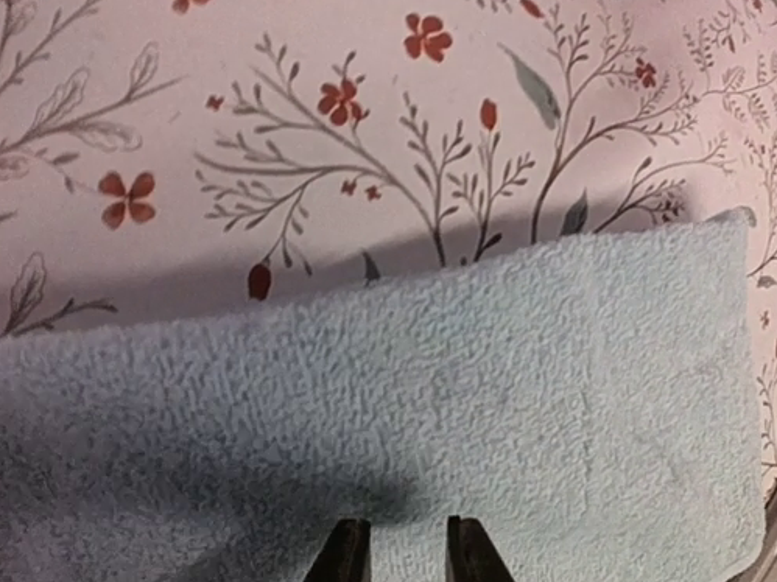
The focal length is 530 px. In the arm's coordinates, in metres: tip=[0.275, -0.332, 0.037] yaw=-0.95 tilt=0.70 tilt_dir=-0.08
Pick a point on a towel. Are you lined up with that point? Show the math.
Towel: pixel (130, 487)
Where the gripper would land if lowered vertically: (376, 513)
Error right in the image ≈ -0.051 m
Error up in the image ≈ 0.009 m
Image right, in the arm's axes = (cos(yaw), sin(yaw)) = (cos(-0.95), sin(-0.95)) = (0.582, -0.813)
Image up, in the arm's axes = (-sin(yaw), cos(yaw)) = (0.813, 0.582)
Move = error right · image right + error up · image up = -0.051 · (0.582, -0.813) + 0.009 · (0.813, 0.582) = (-0.022, 0.047) m
Goal = tip + move = (0.275, -0.332) + (-0.022, 0.047) = (0.253, -0.285) m
Distance to move = √((-0.022)² + 0.047²) = 0.052 m
Lined up (within 0.02 m)? 0.052 ≥ 0.02, so no
